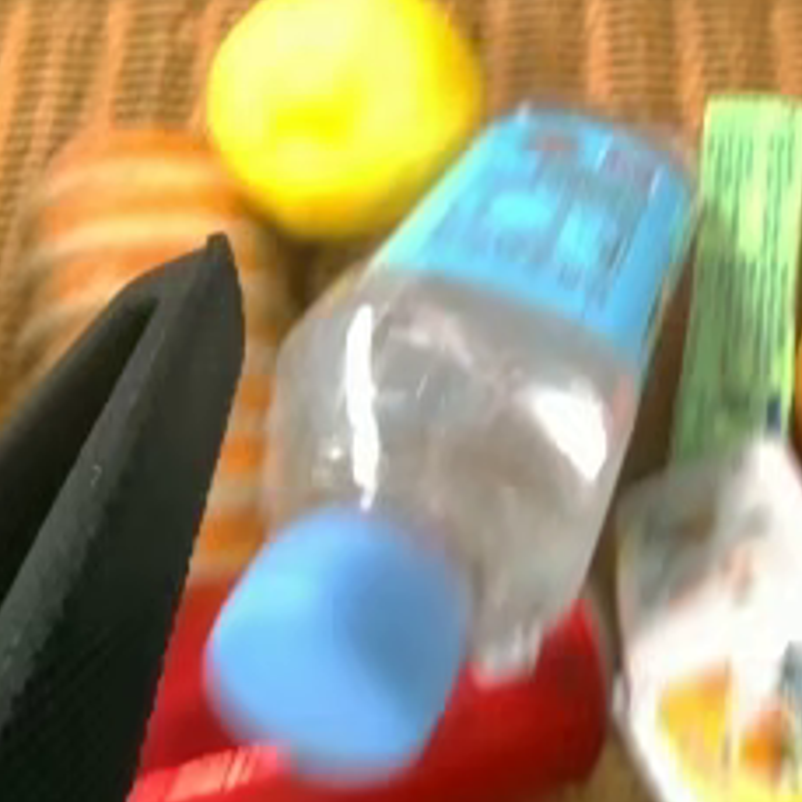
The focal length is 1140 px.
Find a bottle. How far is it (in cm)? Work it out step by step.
Pixel: (460, 365)
Edge pixels: (276, 394), (611, 494)
Size in pixels = √((611 - 276)² + (494 - 394)²) = 350 px
Physical size ≈ 6.0 cm
Depth = focal length · physical size / size in pixels = 1140 · 6.0 / 350 = 19.5 cm
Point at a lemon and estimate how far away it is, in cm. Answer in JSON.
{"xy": [341, 75], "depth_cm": 26.2}
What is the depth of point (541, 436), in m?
0.178
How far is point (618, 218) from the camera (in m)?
0.228
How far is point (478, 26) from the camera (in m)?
0.364
